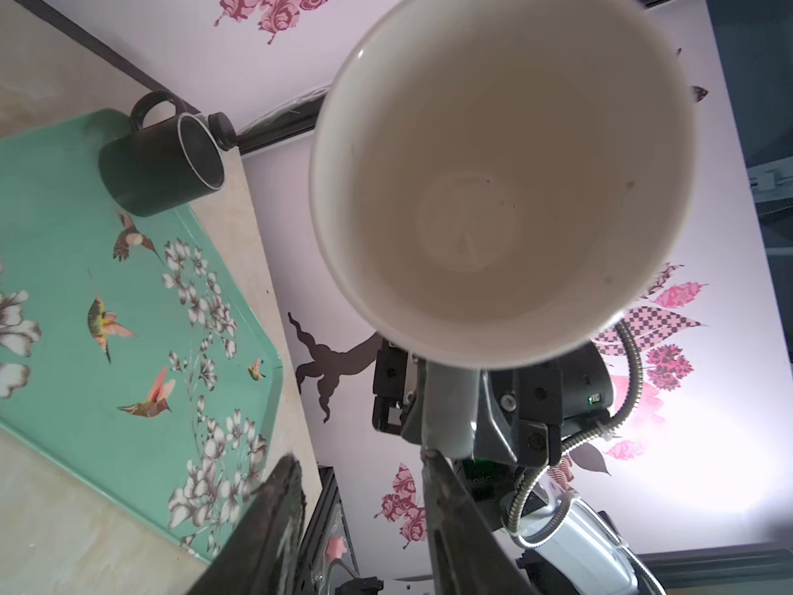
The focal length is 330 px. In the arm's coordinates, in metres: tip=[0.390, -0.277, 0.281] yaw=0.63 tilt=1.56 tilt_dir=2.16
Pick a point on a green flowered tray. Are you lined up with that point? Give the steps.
Green flowered tray: pixel (63, 286)
Going straight down, the gripper lands at: (356, 475)
Gap right in the picture ≈ -0.034 m
Gap up in the picture ≈ 0.191 m
Picture right, in the arm's axes = (cos(yaw), sin(yaw)) = (cos(0.63), sin(0.63)) = (0.808, 0.589)
Picture up, in the arm's axes = (-sin(yaw), cos(yaw)) = (-0.589, 0.808)
Move = gap right * picture right + gap up * picture up = -0.034 * (0.808, 0.589) + 0.191 * (-0.589, 0.808) = (-0.140, 0.134) m
New position = tip + move = (0.390, -0.277) + (-0.140, 0.134) = (0.250, -0.143) m
Distance to move = sqrt((-0.140)^2 + 0.134^2) = 0.194 m
Lined up (within 0.02 m)? 0.194 >= 0.02, so no
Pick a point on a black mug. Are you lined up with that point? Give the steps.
Black mug: pixel (159, 166)
Going straight down, the gripper lands at: (356, 475)
Gap right in the picture ≈ -0.087 m
Gap up in the picture ≈ 0.295 m
Picture right, in the arm's axes = (cos(yaw), sin(yaw)) = (cos(0.63), sin(0.63)) = (0.808, 0.589)
Picture up, in the arm's axes = (-sin(yaw), cos(yaw)) = (-0.589, 0.808)
Move = gap right * picture right + gap up * picture up = -0.087 * (0.808, 0.589) + 0.295 * (-0.589, 0.808) = (-0.244, 0.187) m
New position = tip + move = (0.390, -0.277) + (-0.244, 0.187) = (0.146, -0.090) m
Distance to move = sqrt((-0.244)^2 + 0.187^2) = 0.307 m
Lined up (within 0.02 m)? 0.307 >= 0.02, so no
